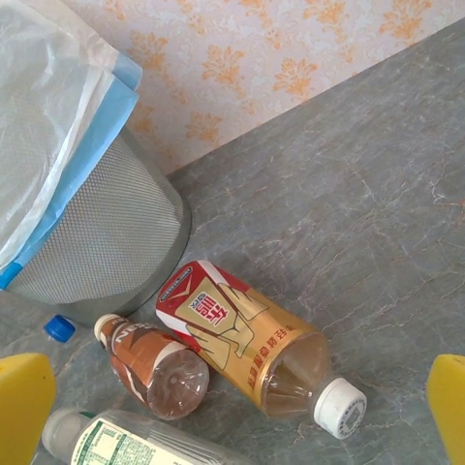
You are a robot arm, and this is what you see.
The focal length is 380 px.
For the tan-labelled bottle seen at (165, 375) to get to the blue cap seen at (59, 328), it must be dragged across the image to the left.
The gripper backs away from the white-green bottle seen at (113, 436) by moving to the right.
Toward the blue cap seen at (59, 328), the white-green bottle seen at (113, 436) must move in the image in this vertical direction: up.
